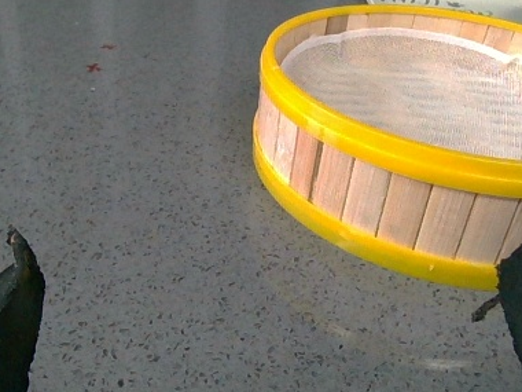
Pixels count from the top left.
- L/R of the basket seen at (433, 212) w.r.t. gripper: right
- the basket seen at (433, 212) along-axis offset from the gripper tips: 4.5 in
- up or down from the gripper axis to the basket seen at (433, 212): down
